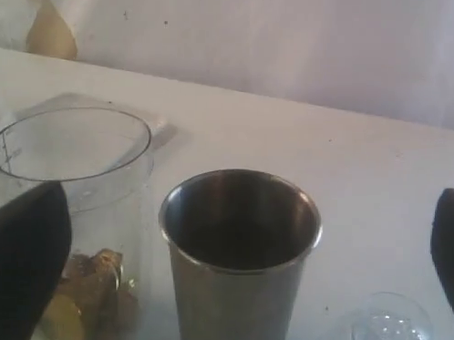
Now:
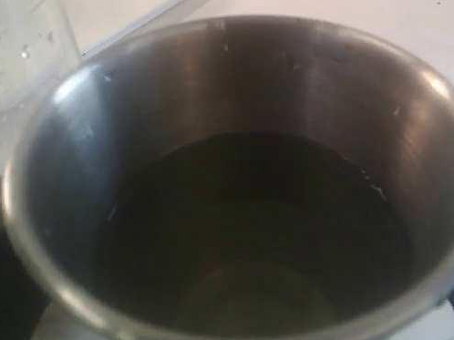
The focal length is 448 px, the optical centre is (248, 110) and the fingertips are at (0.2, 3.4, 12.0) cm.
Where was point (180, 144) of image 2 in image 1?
[211, 222]
